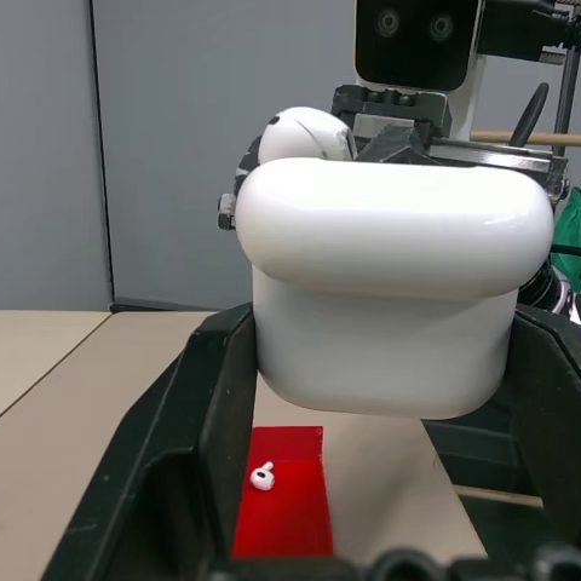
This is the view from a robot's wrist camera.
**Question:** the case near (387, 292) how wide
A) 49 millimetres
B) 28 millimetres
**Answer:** A)

